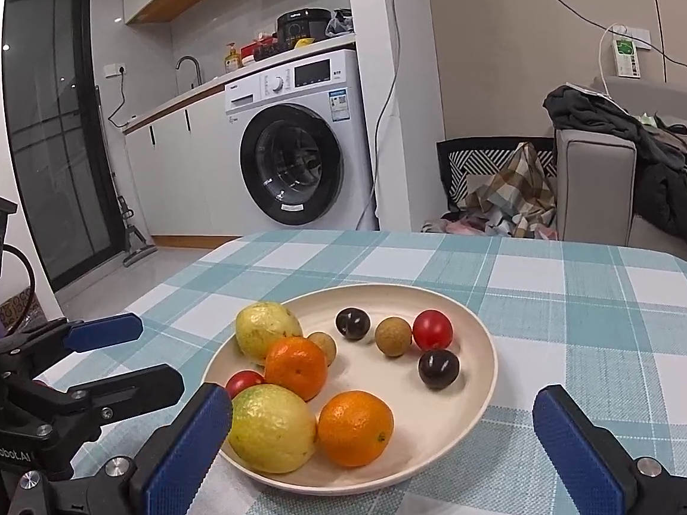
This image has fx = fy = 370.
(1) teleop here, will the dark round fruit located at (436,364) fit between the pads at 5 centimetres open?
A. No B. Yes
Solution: B
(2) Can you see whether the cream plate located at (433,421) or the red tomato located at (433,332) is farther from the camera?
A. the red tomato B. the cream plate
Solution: A
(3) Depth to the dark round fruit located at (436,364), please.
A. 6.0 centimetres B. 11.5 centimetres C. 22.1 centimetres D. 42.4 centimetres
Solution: C
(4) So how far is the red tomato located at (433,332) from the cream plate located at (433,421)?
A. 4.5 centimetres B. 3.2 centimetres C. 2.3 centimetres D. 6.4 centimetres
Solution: D
